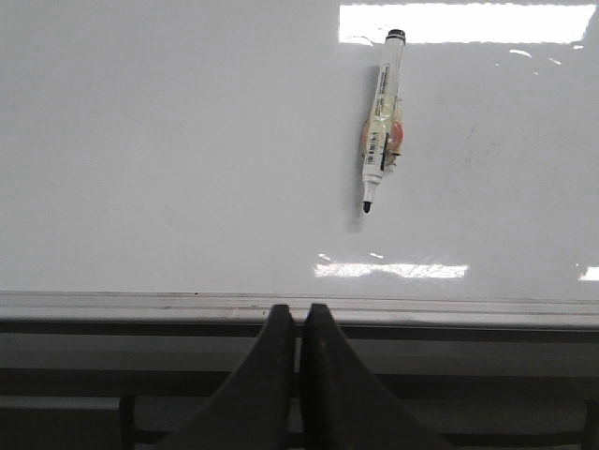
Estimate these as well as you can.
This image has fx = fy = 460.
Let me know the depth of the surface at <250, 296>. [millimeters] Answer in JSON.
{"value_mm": 325}
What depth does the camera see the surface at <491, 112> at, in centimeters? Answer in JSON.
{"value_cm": 35.9}
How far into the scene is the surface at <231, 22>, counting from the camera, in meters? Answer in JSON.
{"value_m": 0.370}
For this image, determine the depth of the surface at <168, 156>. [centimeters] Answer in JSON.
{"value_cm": 34.4}
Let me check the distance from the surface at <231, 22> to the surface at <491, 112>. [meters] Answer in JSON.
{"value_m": 0.216}
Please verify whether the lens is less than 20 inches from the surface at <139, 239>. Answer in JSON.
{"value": true}
